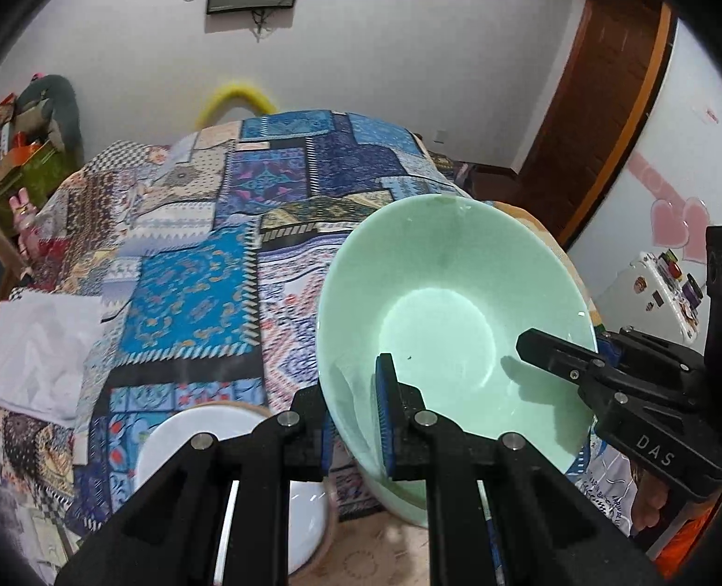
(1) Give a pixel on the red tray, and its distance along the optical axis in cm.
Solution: No red tray in view, so I can't say.
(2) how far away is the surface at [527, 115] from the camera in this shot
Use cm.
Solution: The camera is 163.9 cm from the surface at [527, 115].
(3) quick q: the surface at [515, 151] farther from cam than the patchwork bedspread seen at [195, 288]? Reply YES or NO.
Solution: YES
